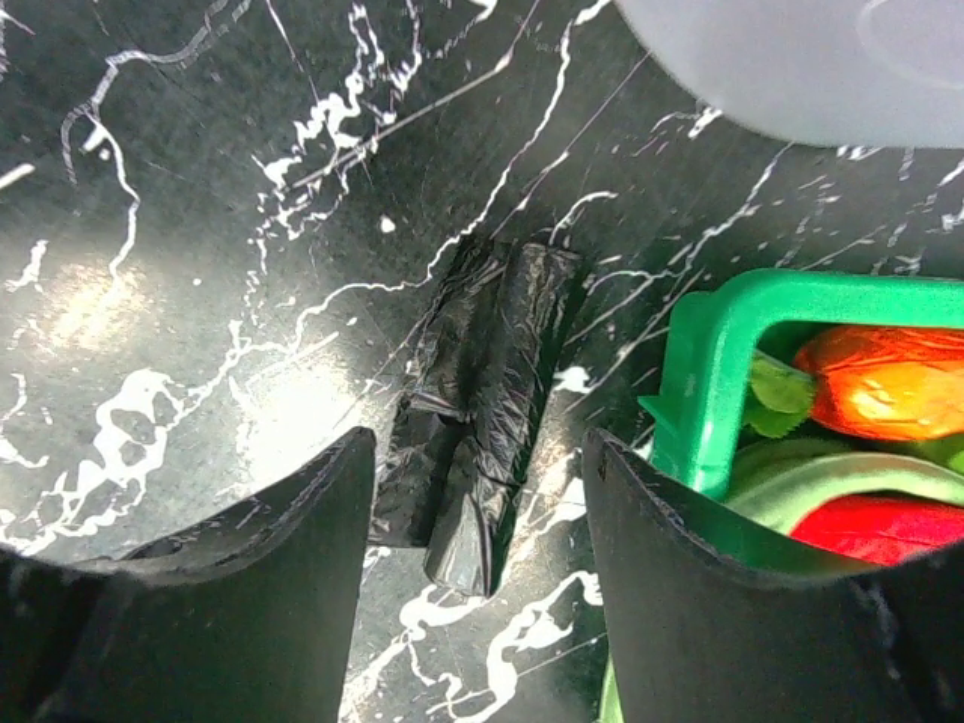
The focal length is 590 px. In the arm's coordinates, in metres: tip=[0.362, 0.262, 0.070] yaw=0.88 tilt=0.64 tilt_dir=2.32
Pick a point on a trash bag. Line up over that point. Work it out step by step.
Trash bag: at (536, 289)
Spot straight below the gripper: (469, 393)
Error right in the picture ~ 0.022 m
Error up in the picture ~ 0.033 m
Picture right, in the arm's axes = (cos(yaw), sin(yaw)) = (cos(0.88), sin(0.88)) = (0.637, 0.771)
Picture up, in the arm's axes = (-sin(yaw), cos(yaw)) = (-0.771, 0.637)
Move = error right * picture right + error up * picture up = 0.022 * (0.637, 0.771) + 0.033 * (-0.771, 0.637) = (-0.011, 0.038) m
Goal = tip + move = (0.362, 0.262) + (-0.011, 0.038) = (0.351, 0.300) m
Distance to move = sqrt((-0.011)**2 + 0.038**2) = 0.040 m
Lined up before moving (within 0.02 m)? 0.040 >= 0.02, so no
